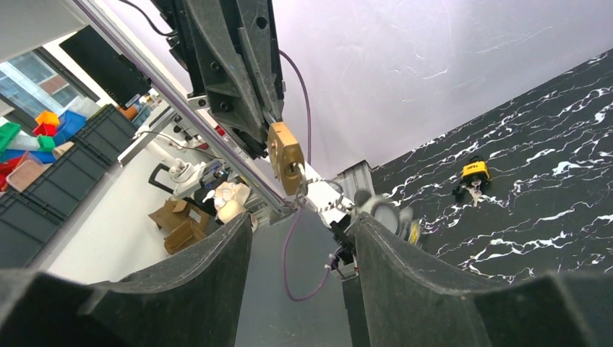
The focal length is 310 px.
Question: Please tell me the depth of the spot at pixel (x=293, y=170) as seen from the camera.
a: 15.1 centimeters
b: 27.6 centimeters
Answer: a

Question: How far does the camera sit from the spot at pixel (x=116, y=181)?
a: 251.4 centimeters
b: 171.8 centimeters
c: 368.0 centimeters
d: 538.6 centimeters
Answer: a

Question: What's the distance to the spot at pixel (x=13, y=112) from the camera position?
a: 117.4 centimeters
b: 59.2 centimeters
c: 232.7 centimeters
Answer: c

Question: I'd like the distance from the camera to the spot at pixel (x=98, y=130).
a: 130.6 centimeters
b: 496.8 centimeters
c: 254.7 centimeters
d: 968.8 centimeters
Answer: c

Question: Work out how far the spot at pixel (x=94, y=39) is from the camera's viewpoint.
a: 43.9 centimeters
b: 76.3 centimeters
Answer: b

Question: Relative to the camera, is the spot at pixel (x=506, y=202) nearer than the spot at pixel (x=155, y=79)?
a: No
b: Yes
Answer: b

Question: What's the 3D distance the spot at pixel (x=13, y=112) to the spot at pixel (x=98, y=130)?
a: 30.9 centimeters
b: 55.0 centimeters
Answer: b

